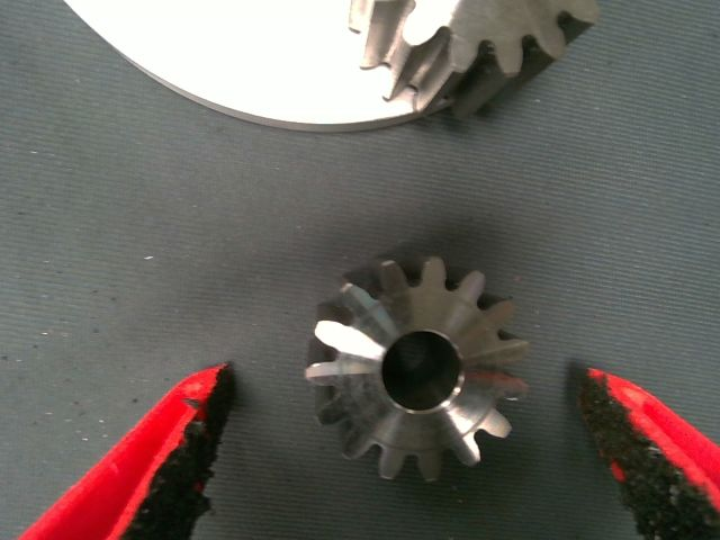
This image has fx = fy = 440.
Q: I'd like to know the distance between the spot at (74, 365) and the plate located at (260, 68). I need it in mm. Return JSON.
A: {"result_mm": 77}
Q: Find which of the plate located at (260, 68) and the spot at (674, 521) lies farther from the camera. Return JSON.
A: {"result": "plate located at (260, 68)"}
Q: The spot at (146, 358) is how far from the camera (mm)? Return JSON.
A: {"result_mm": 99}
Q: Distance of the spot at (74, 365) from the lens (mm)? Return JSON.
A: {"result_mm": 97}
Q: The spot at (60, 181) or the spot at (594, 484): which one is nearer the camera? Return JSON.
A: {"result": "spot at (60, 181)"}
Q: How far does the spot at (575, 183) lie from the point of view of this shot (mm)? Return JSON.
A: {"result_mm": 108}
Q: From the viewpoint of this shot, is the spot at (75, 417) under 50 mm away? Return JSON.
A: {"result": false}
